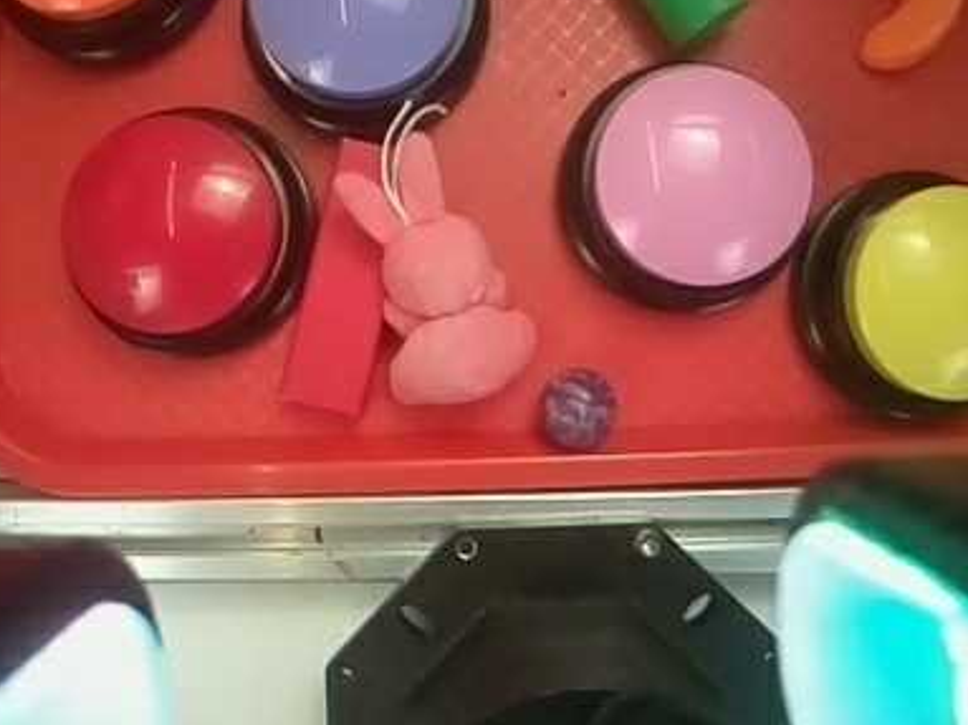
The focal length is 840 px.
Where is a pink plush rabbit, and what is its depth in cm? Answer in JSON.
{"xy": [435, 286], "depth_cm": 27.0}
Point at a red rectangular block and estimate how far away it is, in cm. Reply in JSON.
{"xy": [334, 311], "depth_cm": 28.7}
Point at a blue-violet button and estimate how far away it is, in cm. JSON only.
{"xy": [367, 1], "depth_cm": 27.4}
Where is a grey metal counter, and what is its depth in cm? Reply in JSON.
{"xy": [299, 562], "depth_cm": 29.2}
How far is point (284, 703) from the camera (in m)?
0.29
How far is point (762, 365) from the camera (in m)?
0.30
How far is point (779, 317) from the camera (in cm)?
30.0
